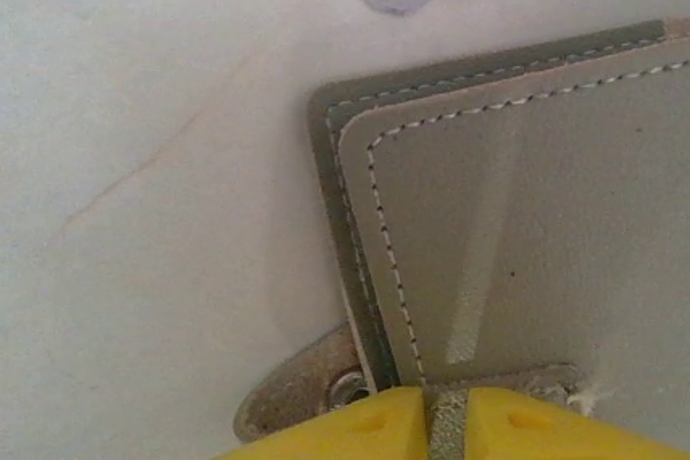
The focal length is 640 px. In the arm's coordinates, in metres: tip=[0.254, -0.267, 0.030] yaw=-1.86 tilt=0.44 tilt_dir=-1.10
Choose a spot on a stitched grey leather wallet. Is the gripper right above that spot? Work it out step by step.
Stitched grey leather wallet: at (613, 231)
Going straight down, the gripper lands at: (446, 417)
Error right in the picture ≈ 0.021 m
Error up in the picture ≈ 0.028 m
Picture right, in the arm's axes = (cos(yaw), sin(yaw)) = (cos(-1.86), sin(-1.86)) = (-0.285, -0.958)
Picture up, in the arm's axes = (-sin(yaw), cos(yaw)) = (0.958, -0.285)
Move = error right * picture right + error up * picture up = 0.021 * (-0.285, -0.958) + 0.028 * (0.958, -0.285) = (0.021, -0.028) m
New position = tip + move = (0.254, -0.267) + (0.021, -0.028) = (0.275, -0.295) m
Distance to move = sqrt(0.021^2 + (-0.028)^2) = 0.035 m
Lined up (within 0.02 m)? 0.035 >= 0.02, so no
